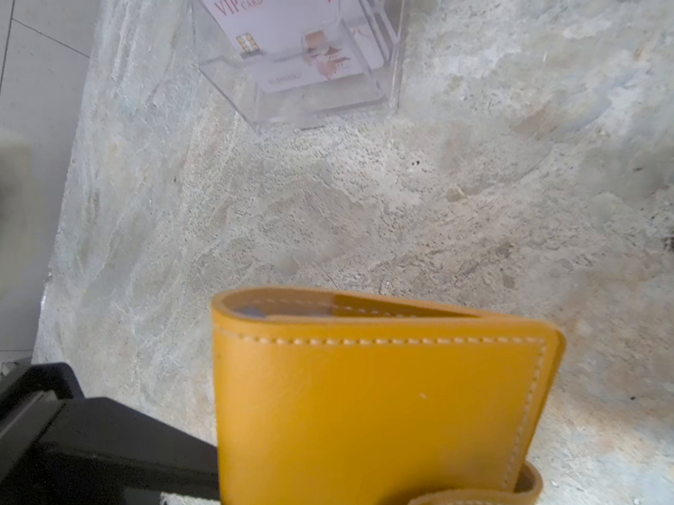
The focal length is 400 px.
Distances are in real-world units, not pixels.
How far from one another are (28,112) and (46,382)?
46.7 centimetres

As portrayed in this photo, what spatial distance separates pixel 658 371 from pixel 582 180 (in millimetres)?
74

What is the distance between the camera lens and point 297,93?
250 mm

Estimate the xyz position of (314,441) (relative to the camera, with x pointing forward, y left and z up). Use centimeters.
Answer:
(8.3, 0.5, -3.8)

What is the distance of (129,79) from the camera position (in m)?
0.407

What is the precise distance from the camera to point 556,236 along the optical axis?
15.2 centimetres

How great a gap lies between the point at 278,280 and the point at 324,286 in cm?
3.8

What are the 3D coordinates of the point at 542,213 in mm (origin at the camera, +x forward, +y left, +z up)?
(158, -86, 15)

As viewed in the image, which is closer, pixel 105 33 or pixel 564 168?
pixel 564 168

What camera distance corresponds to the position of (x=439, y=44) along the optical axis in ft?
0.665

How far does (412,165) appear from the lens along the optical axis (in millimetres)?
203

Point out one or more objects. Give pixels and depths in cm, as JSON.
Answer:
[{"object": "white card", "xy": [282, 24], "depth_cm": 22.4}]

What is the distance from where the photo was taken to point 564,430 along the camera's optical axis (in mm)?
136

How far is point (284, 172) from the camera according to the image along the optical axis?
0.861 ft

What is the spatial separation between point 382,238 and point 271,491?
13.9 cm

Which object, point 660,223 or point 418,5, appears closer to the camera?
point 660,223

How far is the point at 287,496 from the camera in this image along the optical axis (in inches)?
3.45
